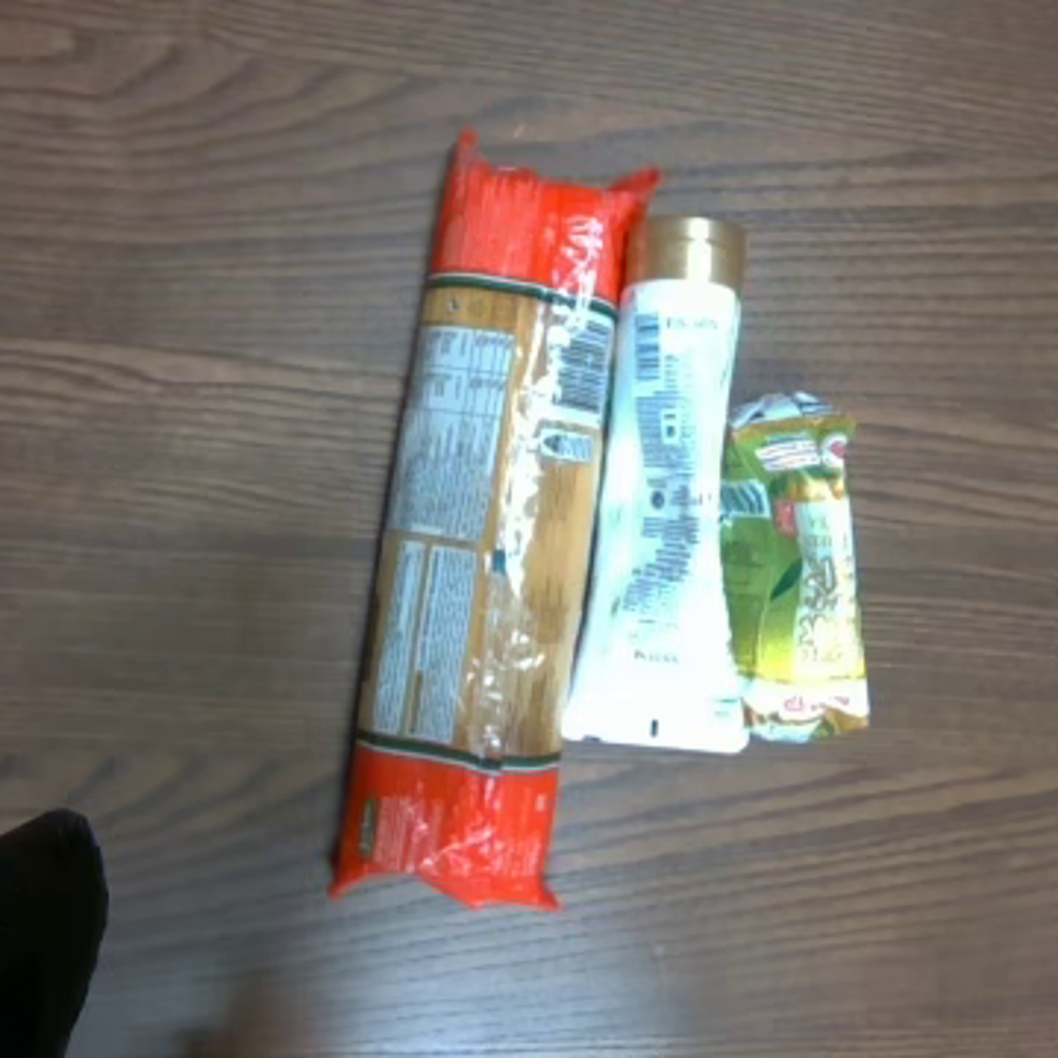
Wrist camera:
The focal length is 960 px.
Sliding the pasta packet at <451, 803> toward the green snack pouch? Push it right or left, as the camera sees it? right
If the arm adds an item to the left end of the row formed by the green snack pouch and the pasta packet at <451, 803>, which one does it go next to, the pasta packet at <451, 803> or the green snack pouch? the pasta packet
